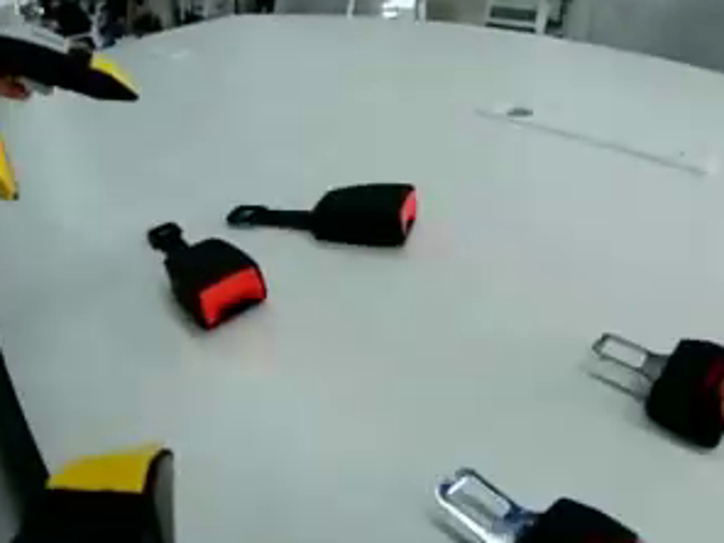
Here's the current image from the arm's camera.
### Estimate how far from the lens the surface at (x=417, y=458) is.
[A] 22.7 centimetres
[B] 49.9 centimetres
[A] 22.7 centimetres

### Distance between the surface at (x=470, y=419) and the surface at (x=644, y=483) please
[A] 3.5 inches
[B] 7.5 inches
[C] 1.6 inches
[A] 3.5 inches

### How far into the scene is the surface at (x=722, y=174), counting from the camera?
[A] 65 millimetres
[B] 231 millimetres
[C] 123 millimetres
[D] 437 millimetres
[D] 437 millimetres

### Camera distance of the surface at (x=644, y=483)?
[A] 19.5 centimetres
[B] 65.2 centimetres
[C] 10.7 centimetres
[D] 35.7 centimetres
[A] 19.5 centimetres

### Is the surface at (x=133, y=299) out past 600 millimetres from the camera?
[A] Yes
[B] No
[B] No

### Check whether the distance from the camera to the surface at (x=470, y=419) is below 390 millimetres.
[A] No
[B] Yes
[B] Yes

